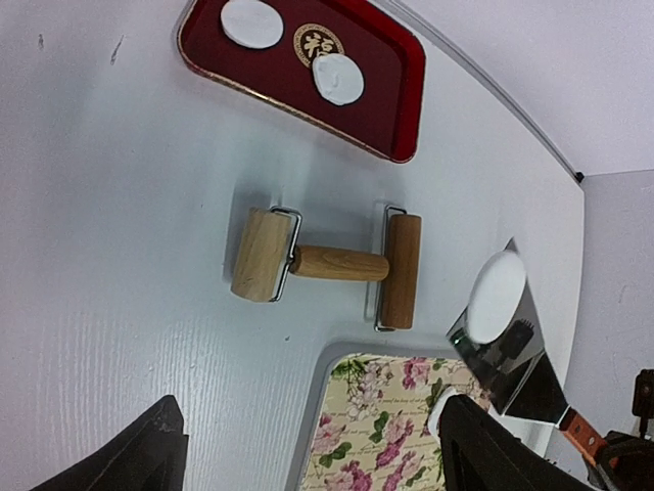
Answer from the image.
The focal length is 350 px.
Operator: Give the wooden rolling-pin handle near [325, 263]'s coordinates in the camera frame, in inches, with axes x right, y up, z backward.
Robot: [0.2, -0.7, -10.2]
